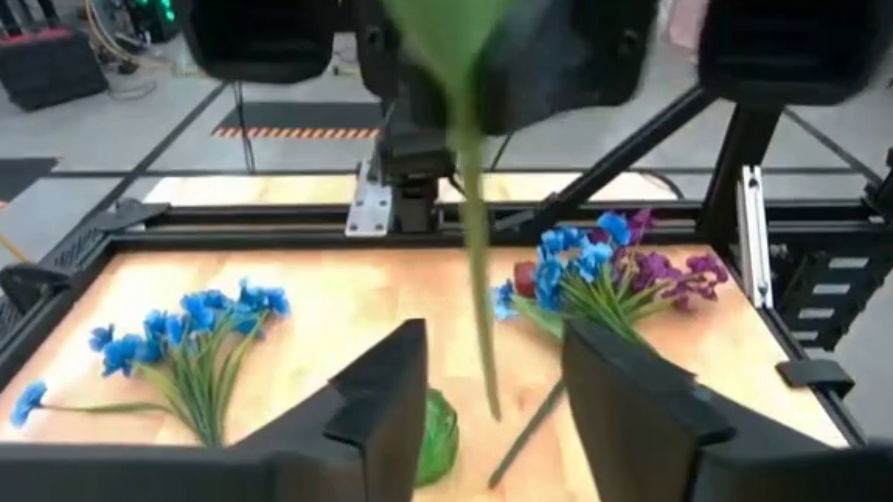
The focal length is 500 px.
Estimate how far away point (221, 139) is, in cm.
292.5
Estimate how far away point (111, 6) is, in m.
4.003
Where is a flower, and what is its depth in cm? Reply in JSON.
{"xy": [30, 400], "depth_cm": 39.6}
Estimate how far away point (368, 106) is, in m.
3.283
